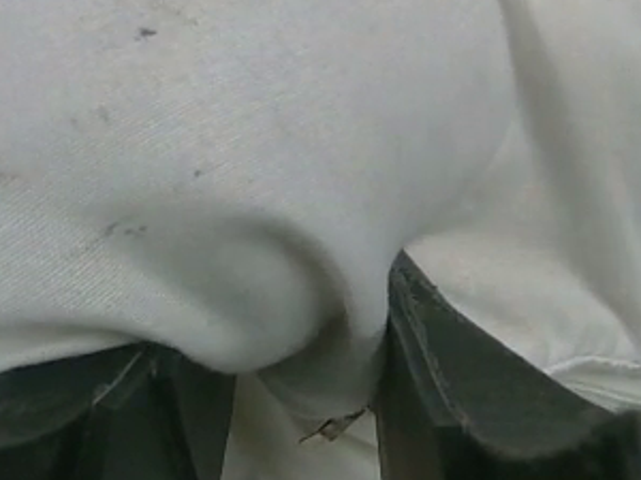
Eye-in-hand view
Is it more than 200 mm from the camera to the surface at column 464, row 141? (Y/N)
N
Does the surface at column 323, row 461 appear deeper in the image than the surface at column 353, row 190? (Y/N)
Y
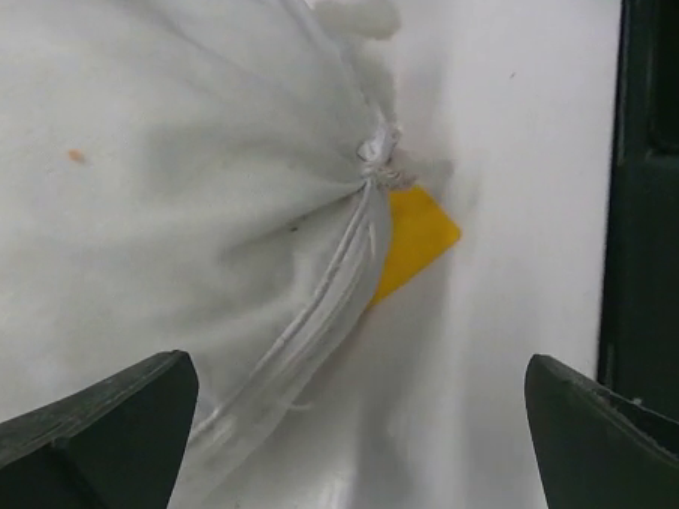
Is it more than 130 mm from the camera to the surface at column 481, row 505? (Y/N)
Y
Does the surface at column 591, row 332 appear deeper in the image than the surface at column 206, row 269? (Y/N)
Y
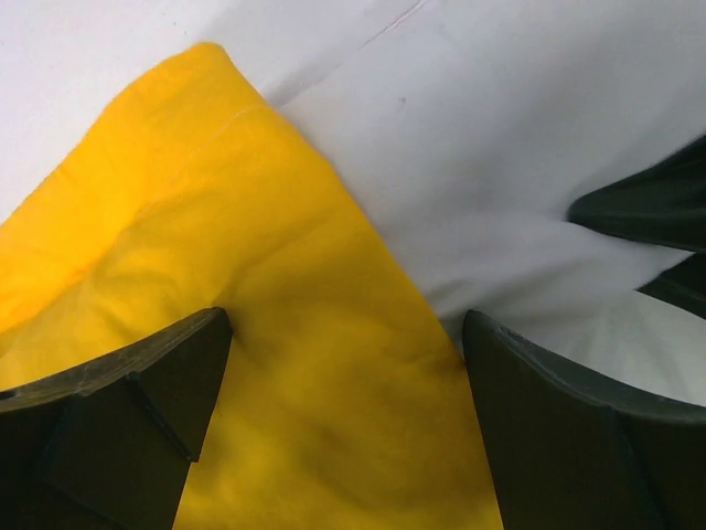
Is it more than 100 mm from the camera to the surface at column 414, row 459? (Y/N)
Y
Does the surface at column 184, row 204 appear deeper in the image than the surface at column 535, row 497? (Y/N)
Y
